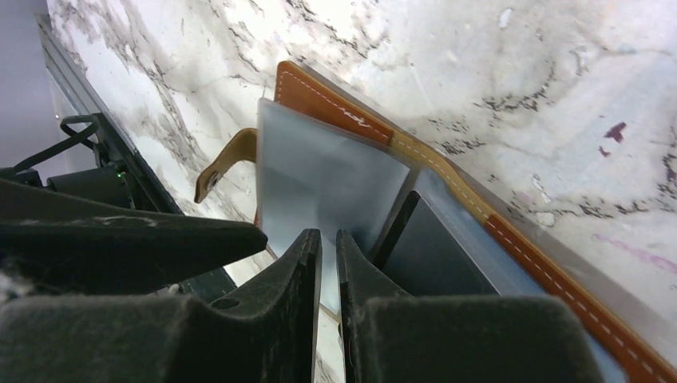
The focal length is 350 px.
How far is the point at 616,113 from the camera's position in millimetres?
79

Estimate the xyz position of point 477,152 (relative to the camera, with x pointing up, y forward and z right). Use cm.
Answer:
(1.2, 10.4, 4.1)

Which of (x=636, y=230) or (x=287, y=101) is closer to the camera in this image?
(x=636, y=230)

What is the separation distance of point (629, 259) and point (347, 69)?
103 mm

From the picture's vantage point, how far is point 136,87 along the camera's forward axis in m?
0.28

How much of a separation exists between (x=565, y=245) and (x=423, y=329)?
83 millimetres

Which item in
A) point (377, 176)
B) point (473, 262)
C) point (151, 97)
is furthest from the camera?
point (151, 97)

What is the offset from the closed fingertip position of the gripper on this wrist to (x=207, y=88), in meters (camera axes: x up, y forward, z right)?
(0.080, 0.051, -0.072)

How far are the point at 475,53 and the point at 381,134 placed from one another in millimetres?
39

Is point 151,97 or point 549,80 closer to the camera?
point 549,80

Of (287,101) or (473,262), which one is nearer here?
(473,262)

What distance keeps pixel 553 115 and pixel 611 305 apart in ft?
0.17

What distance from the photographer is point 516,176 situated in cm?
9.8

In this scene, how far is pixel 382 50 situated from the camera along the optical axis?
11.6 cm

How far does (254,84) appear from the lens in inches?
6.66

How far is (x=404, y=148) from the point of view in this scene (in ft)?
0.39

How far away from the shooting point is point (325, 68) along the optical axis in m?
0.14

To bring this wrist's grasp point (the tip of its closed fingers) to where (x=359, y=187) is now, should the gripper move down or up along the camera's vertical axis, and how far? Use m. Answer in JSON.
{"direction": "up", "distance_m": 0.021}

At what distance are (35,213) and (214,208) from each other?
149 mm

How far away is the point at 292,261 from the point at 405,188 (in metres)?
0.05

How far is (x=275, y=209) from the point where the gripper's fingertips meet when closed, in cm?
3.9

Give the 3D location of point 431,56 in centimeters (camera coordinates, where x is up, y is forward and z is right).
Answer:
(4.2, 10.5, 2.8)

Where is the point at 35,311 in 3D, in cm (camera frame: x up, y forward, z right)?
(-1.1, 3.3, -2.9)

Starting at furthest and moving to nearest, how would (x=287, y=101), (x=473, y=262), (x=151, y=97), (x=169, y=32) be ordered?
(x=151, y=97) → (x=169, y=32) → (x=287, y=101) → (x=473, y=262)

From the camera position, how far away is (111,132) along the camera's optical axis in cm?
34.2

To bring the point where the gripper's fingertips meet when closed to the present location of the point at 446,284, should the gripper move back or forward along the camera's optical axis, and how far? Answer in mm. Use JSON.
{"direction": "back", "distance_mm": 33}

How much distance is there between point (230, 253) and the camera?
4.58 inches
